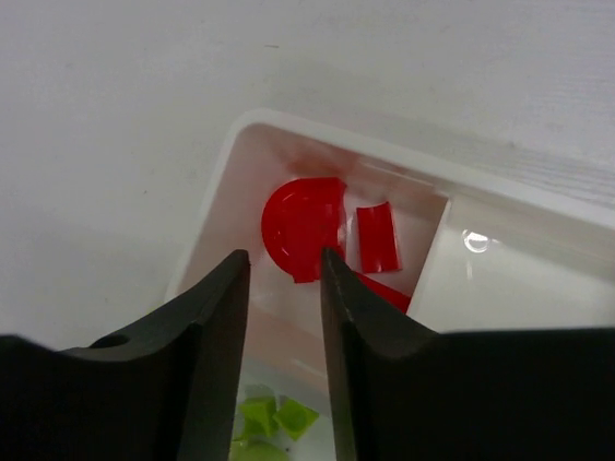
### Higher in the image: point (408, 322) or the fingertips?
The fingertips

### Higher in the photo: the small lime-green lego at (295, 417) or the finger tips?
The finger tips

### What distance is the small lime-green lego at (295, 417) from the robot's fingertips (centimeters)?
Roughly 10.0 centimeters

